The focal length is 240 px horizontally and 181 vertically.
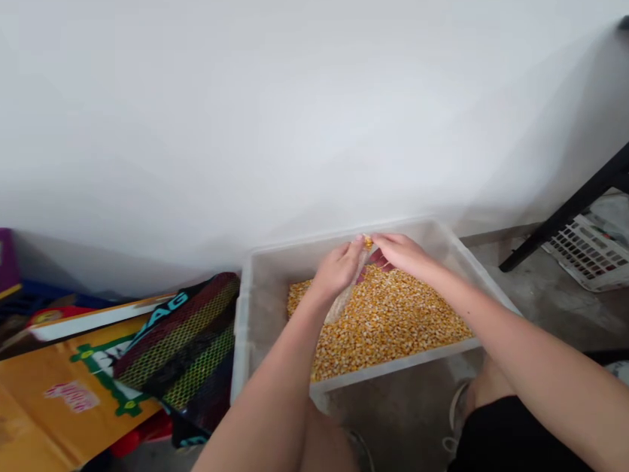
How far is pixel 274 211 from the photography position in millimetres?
551

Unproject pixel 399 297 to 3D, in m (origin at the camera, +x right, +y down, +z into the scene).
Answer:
(0.237, 0.228, 0.638)

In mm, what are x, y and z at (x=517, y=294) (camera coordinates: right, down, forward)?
(648, 258, 648)

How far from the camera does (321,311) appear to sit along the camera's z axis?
305mm

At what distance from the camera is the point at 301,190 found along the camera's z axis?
20.23 inches

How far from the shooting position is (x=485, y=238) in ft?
2.558

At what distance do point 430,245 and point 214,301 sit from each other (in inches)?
22.28

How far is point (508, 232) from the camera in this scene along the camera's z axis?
2.472 feet

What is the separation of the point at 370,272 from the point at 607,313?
76.0 cm

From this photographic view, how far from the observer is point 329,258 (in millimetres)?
369

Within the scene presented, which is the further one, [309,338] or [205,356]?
[205,356]

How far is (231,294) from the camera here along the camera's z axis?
0.645 metres

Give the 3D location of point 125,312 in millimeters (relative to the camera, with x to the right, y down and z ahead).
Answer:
(-334, 186, 561)

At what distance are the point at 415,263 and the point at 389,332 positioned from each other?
38.0 cm

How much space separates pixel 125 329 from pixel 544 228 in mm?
949

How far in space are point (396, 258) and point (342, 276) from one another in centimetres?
8.2

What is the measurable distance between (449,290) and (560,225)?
0.467 m

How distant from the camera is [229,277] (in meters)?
0.657

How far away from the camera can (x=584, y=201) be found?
358mm
